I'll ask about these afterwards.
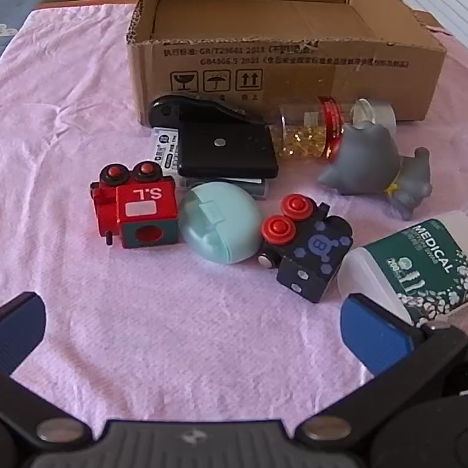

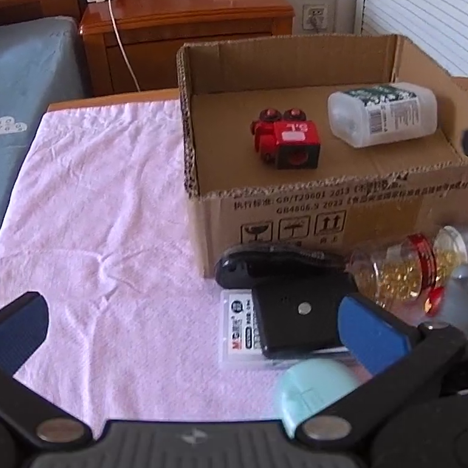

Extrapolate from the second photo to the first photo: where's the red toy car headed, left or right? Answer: left
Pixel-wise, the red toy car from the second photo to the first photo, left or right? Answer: left
